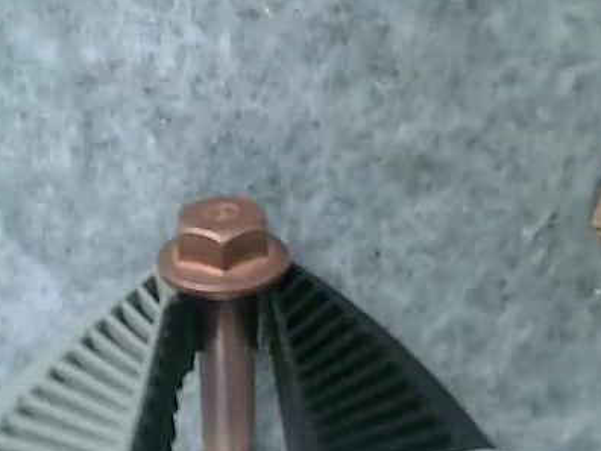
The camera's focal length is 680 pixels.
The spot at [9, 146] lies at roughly 5.0 in from the camera.
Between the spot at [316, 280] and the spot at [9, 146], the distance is 2.5 in.
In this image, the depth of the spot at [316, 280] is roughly 4.4 in.
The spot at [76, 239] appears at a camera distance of 5.1 in.
